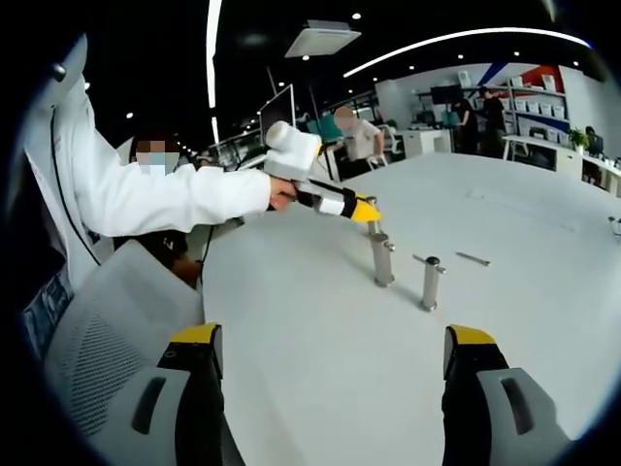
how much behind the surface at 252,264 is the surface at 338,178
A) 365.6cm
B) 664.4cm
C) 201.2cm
C)
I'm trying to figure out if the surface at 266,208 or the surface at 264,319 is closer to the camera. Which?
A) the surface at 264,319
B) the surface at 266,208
A)
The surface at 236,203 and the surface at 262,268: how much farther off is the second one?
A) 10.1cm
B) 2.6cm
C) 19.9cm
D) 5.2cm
A)
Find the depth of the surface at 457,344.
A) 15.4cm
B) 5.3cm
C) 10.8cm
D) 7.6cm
D)
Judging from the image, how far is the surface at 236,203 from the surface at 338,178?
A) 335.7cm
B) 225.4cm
B)
